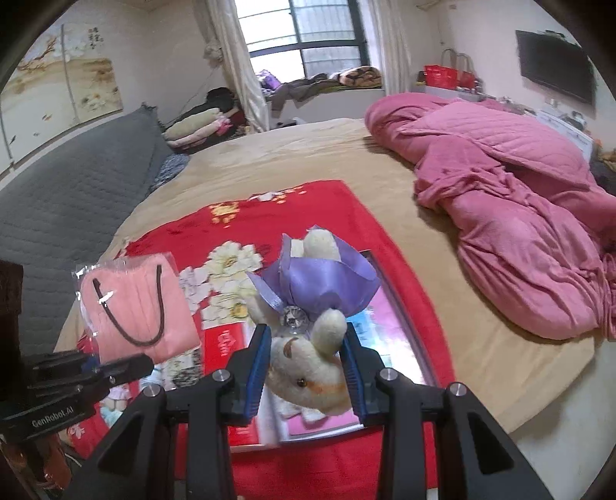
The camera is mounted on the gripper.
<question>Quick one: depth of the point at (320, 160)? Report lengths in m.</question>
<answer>0.93 meters</answer>
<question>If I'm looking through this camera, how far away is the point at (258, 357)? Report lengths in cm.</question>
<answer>9 centimeters</answer>
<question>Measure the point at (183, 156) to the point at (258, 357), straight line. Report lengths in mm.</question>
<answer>1835 millimeters</answer>
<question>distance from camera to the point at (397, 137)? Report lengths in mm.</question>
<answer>767 millimeters</answer>
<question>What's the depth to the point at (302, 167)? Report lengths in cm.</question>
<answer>90 centimeters</answer>
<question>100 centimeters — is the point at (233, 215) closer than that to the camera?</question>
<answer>Yep</answer>
